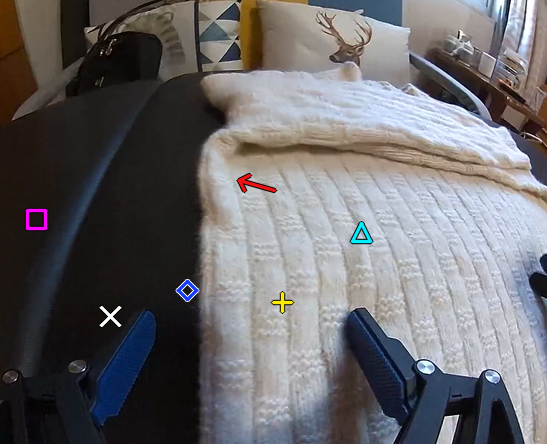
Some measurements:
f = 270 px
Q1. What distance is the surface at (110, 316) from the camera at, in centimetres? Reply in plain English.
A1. Depth: 11.8 centimeters.

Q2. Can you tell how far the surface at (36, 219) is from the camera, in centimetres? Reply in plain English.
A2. Somewhere near 15.9 centimeters.

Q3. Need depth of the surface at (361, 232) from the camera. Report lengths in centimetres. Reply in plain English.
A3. It's about 14.7 centimeters away.

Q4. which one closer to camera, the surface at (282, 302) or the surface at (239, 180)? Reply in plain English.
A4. The surface at (282, 302) is in front.

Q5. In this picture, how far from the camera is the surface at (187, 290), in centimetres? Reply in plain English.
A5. Depth: 13.3 centimeters.

